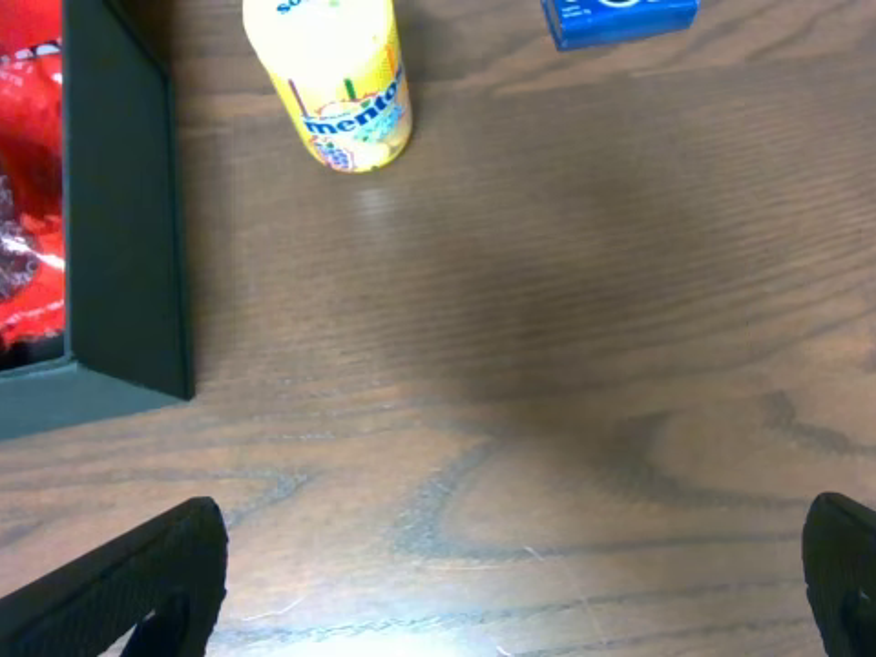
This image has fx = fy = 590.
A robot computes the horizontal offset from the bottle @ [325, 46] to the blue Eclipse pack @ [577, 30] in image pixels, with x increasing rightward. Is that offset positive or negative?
positive
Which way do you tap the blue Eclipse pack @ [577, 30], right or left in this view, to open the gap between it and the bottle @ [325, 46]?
right
